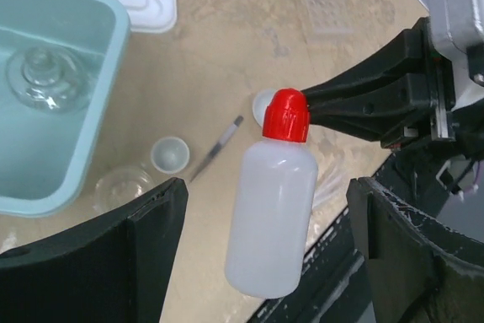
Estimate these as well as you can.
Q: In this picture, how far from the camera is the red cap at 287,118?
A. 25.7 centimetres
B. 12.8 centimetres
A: A
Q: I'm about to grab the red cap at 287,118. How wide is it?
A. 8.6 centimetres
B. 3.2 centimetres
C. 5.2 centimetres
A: B
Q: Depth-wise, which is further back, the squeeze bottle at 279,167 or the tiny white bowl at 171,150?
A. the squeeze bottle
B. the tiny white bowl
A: B
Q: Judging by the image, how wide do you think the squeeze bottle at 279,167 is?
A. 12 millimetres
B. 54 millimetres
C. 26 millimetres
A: B
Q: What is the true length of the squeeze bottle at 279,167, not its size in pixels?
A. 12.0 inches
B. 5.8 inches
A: B
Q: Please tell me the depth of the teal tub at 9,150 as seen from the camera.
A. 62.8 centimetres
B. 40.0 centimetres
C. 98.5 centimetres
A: B
